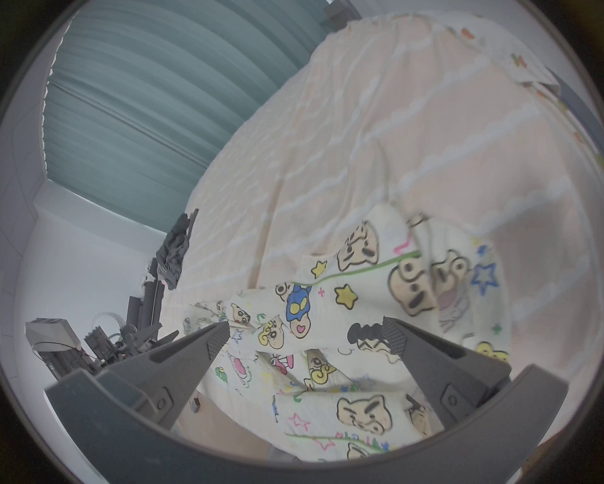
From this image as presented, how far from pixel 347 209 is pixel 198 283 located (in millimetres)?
512

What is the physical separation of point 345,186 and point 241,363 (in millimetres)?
300

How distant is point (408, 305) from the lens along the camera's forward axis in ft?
0.285

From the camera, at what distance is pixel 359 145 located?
0.602 feet

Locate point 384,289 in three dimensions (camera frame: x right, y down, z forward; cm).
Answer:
(5.5, 3.1, 10.0)

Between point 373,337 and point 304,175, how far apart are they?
0.255 metres

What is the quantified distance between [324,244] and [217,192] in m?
0.665

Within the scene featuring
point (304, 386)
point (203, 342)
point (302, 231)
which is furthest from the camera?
point (302, 231)

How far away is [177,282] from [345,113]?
957 mm

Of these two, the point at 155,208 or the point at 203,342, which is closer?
the point at 203,342

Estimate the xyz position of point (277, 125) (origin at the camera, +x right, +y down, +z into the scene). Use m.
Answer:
(-0.082, -0.397, 0.479)

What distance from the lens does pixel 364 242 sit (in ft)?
0.400

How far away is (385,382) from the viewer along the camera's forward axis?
0.352 feet

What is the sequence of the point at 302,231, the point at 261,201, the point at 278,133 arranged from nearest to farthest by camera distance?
the point at 302,231 → the point at 261,201 → the point at 278,133

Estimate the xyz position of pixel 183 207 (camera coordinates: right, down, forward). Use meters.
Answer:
(-1.624, -0.471, 1.911)

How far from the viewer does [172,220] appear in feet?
6.693

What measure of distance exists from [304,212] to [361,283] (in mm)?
152

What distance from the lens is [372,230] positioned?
0.112m

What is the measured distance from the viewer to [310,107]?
0.322 meters

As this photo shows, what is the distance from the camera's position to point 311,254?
0.210 metres

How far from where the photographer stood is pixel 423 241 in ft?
0.311

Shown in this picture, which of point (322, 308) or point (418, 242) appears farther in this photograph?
point (322, 308)

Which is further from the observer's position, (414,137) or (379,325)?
(414,137)
